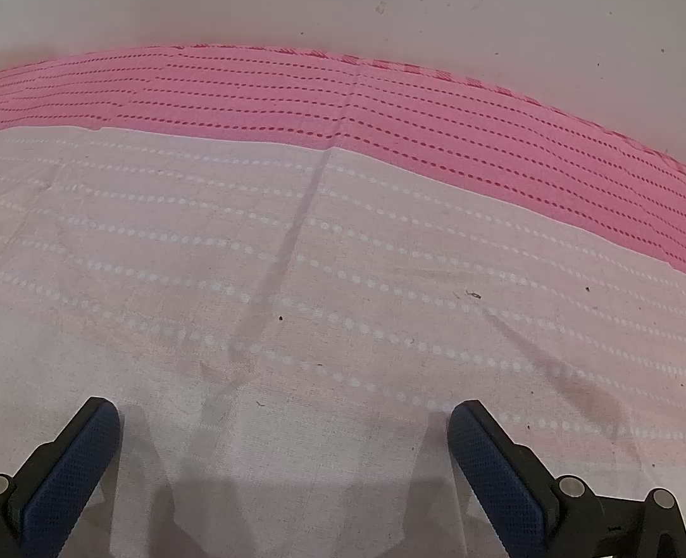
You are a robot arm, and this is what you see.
Query: The surface at (x=58, y=40) and the surface at (x=180, y=237): which of them is farther from the lens?
Result: surface at (x=58, y=40)
Query: Distance of the surface at (x=367, y=0) from camera < 4 in?
Result: No.
Query: Which one's nearer, the surface at (x=564, y=103) or the surface at (x=9, y=424)?
Result: surface at (x=9, y=424)
Query: Give me the direct distance from the surface at (x=58, y=40) to the surface at (x=9, y=424). (in inches) Digits only.
Result: 15.8
Query: does the surface at (x=85, y=206) sit closer to the lens than the surface at (x=120, y=490) does
Result: No.
